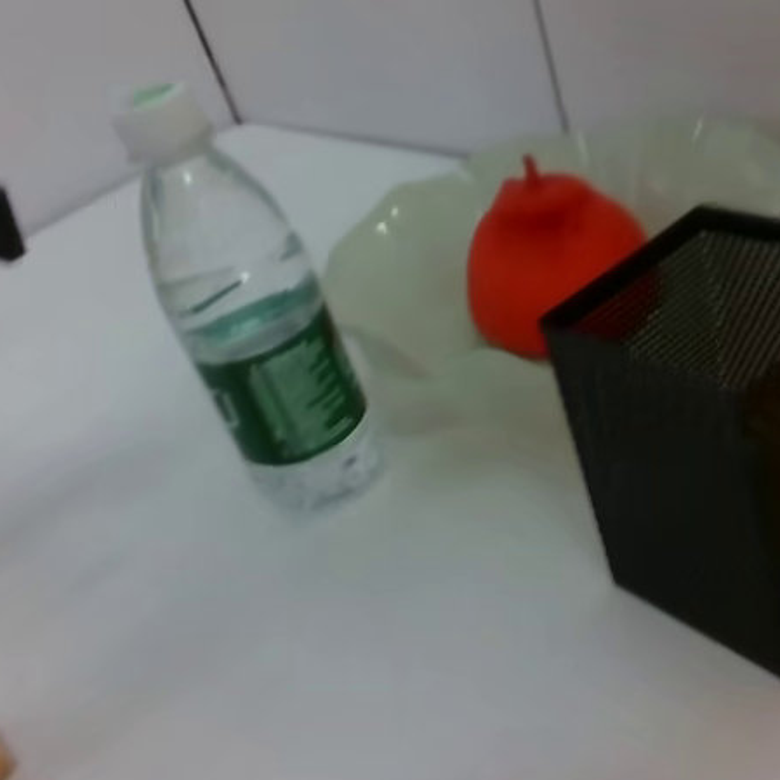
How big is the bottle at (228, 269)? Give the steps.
Actual span ≈ 18.0 cm
Endpoints: (139, 91), (344, 499)
Span in the image = √((344 - 139)² + (499 - 91)²) = 457 px
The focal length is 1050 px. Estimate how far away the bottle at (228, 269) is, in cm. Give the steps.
Depth = focal length · actual span / span in the image = 1050 · 18.0 / 457 = 41.4 cm
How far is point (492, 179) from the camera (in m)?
0.546
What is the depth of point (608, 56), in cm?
55.7
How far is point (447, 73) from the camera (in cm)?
67.1
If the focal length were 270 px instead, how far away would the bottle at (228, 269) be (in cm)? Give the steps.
Depth = focal length · actual span / span in the image = 270 · 18.0 / 457 = 10.6 cm
